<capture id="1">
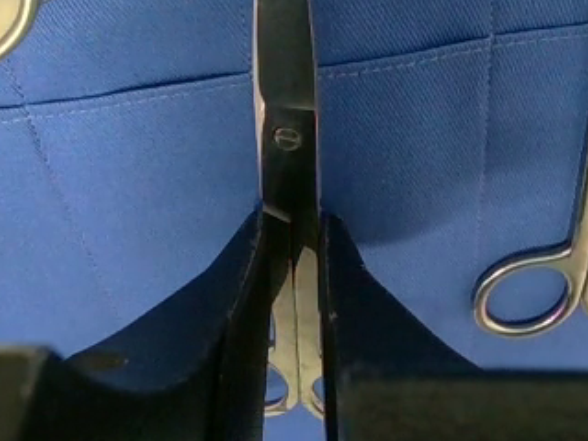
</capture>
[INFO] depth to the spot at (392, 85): 12.9 centimetres
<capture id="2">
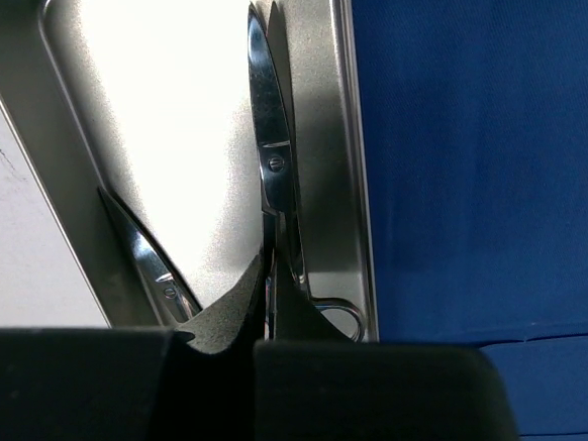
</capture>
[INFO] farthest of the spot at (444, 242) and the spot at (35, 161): the spot at (444, 242)
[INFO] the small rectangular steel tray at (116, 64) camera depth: 11.9 centimetres
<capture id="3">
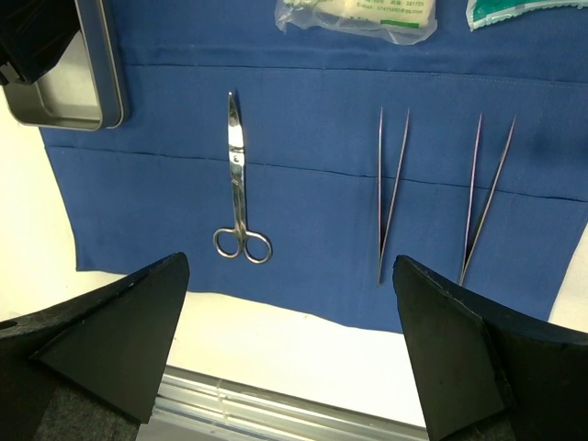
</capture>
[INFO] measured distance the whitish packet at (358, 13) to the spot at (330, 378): 30.3 centimetres
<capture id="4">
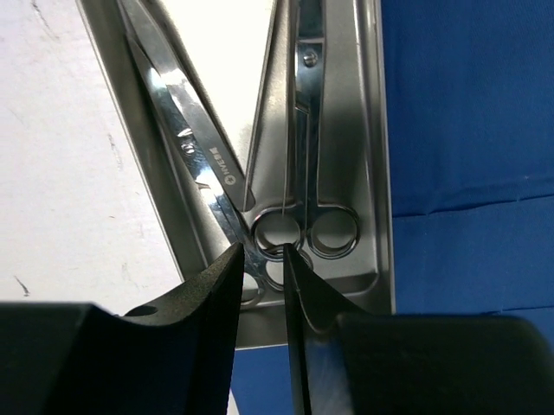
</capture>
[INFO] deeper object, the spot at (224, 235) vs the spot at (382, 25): the spot at (224, 235)
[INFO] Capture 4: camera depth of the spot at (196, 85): 13.6 centimetres
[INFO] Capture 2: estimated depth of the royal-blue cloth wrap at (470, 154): 13.0 centimetres
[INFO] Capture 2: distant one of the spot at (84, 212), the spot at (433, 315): the spot at (433, 315)
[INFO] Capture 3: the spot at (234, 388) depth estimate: 39.5 centimetres
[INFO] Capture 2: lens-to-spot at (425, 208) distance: 14.0 centimetres
